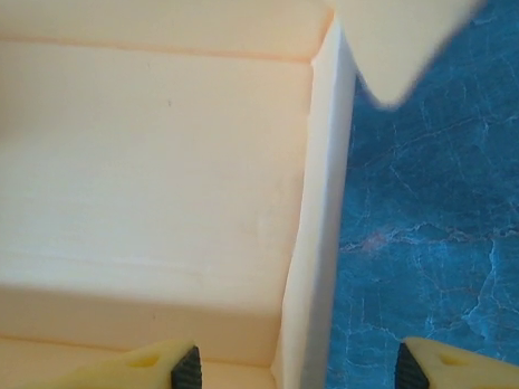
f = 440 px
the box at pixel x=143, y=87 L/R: left
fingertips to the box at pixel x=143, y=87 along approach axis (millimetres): 70
